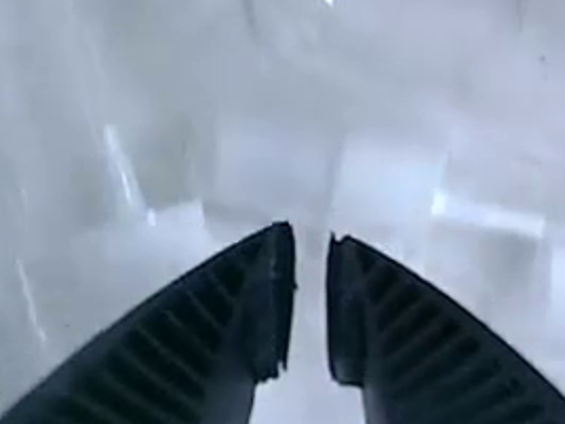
farther item, point <171, 81> vs point <89, 412>: Point <171, 81>
farther item, point <450, 216> vs point <422, 397>: Point <450, 216>
the capped bottle at <511, 9> to point <555, 43> dist: 0.011 m
distance between point <450, 216> and point <89, 412>: 0.095 m
point <131, 212> depth value: 0.181 m
the capped bottle at <511, 9> distance from lens: 0.183 m
point <325, 28> depth estimate: 0.185 m
